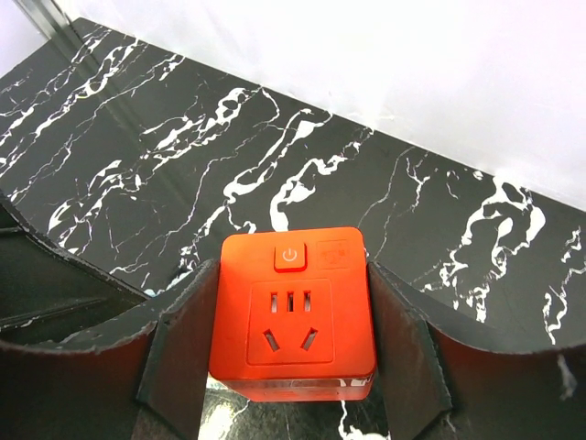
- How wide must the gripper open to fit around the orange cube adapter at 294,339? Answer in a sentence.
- The estimated width of the orange cube adapter at 294,339 is 6 cm.
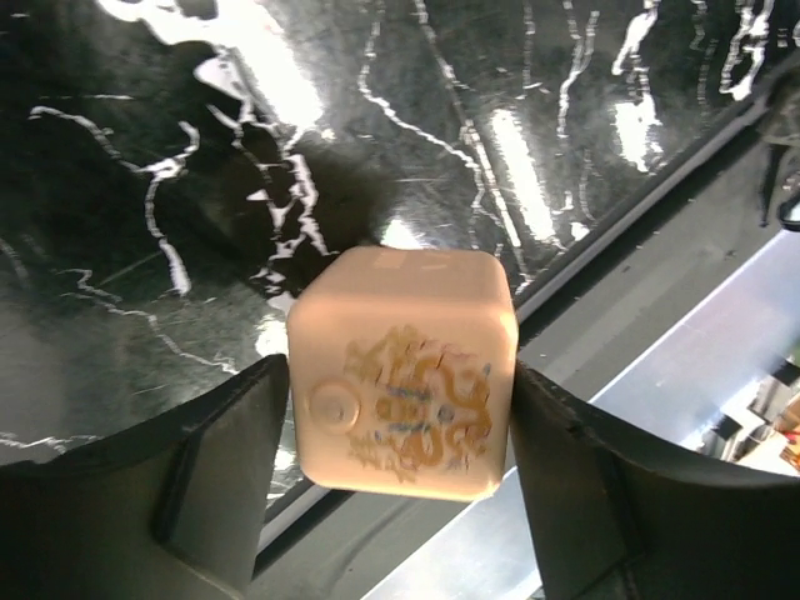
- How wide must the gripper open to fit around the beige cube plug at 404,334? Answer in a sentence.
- The estimated width of the beige cube plug at 404,334 is 5 cm.
